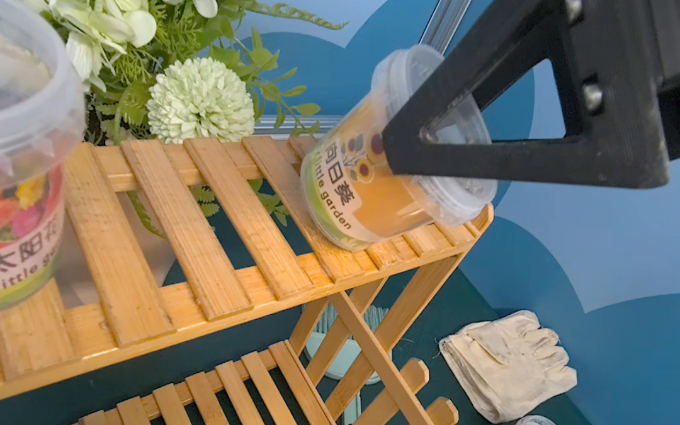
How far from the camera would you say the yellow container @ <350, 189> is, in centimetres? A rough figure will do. 18 cm
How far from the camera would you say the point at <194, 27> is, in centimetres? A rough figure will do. 29 cm
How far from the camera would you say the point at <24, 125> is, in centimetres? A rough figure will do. 10 cm
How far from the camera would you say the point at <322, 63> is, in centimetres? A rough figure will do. 67 cm
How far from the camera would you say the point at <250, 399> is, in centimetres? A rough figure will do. 40 cm
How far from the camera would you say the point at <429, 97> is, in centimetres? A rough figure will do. 14 cm
